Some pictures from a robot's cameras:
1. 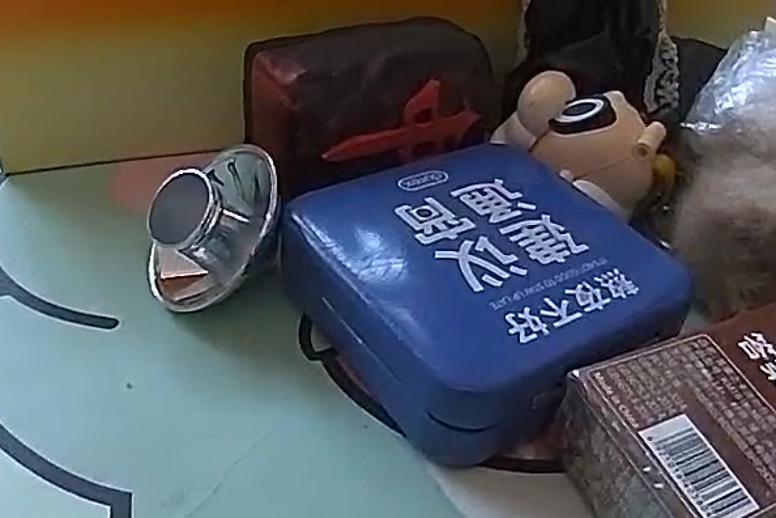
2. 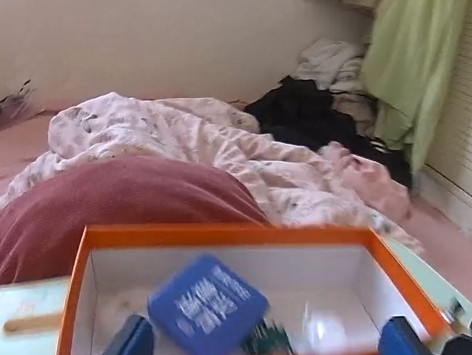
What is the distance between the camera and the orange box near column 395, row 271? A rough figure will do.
~278 millimeters

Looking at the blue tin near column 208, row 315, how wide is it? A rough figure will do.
~67 millimeters

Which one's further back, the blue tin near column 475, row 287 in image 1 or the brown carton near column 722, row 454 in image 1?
The blue tin

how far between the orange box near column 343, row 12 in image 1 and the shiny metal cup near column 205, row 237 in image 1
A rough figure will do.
~77 millimeters

